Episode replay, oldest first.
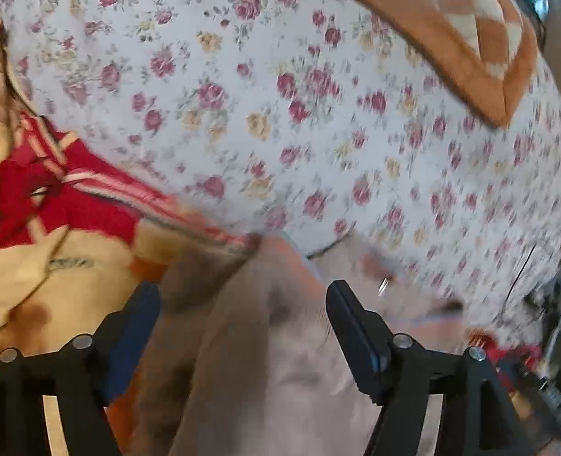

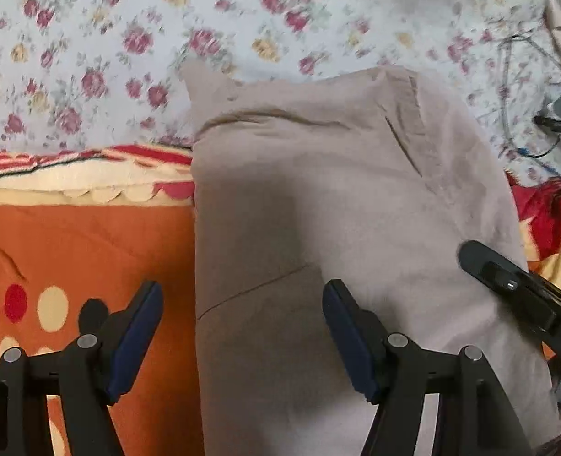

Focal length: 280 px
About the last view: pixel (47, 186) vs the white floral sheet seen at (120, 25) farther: pixel (47, 186)
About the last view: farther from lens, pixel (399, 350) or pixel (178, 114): pixel (178, 114)
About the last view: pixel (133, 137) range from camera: 23.7 cm
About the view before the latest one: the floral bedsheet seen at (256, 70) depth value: 25.3 cm
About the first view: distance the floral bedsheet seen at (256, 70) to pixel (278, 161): 9.7 cm
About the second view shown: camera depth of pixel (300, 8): 21.5 cm
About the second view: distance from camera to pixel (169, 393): 14.4 cm
